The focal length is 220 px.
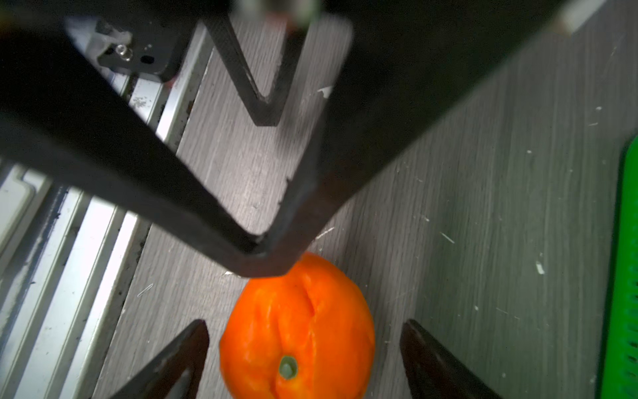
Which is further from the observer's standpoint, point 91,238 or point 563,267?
point 91,238

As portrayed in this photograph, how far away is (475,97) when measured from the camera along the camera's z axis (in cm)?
16.0

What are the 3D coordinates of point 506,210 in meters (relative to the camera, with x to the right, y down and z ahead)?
(0.131, 0.005, 0.146)

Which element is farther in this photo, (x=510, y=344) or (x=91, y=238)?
(x=91, y=238)

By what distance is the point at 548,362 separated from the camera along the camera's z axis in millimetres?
131

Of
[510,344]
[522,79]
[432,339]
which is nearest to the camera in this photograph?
[432,339]

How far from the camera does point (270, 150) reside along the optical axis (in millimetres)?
165

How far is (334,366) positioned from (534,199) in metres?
0.164

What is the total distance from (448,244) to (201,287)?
166 millimetres

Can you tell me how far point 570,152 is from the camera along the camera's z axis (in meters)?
0.150

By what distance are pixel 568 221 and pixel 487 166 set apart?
0.057 metres

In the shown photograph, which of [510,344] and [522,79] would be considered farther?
[522,79]

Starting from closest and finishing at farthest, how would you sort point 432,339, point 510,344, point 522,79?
point 432,339
point 510,344
point 522,79

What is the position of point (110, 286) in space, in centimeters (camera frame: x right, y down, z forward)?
(-13.7, 5.5, 15.5)

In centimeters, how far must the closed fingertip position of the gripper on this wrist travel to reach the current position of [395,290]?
7.3

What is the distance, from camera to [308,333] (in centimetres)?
8.3

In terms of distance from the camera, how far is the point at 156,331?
150mm

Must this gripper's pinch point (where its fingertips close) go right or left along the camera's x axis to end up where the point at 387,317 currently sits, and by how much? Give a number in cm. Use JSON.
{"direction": "right", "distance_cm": 5.0}

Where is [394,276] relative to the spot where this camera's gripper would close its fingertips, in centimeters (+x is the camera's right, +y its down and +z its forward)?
(5.6, -0.6, 4.9)

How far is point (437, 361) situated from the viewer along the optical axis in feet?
0.240

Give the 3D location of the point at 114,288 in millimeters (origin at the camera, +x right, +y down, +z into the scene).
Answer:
(-136, 57, 157)

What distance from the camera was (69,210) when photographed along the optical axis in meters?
0.166

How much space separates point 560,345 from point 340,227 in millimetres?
144

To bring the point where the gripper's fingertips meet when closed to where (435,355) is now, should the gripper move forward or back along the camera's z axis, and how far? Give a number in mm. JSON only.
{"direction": "back", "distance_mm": 21}

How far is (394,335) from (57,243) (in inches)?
9.56

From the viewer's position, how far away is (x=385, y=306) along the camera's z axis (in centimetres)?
14.2

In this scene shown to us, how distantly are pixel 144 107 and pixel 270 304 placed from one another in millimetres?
179
